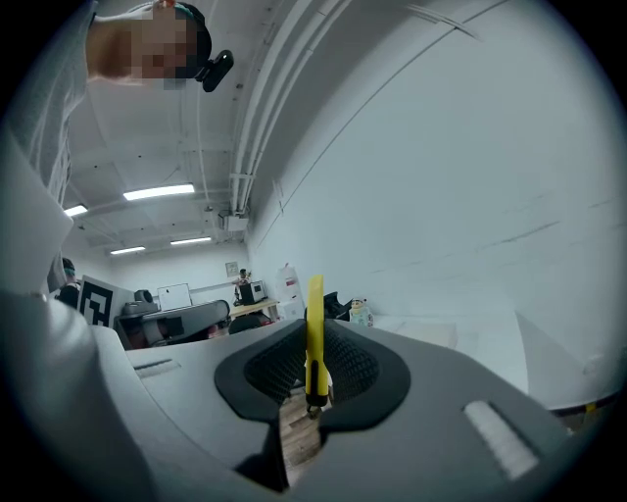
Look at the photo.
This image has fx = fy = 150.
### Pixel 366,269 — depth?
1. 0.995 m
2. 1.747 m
1

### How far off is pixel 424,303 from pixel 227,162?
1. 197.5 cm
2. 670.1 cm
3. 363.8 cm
3

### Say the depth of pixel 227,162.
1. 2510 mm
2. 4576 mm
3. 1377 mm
1

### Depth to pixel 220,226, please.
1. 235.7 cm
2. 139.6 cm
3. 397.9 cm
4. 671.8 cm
3

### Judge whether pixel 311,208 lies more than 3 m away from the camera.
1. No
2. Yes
1

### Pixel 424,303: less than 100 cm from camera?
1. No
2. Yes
2

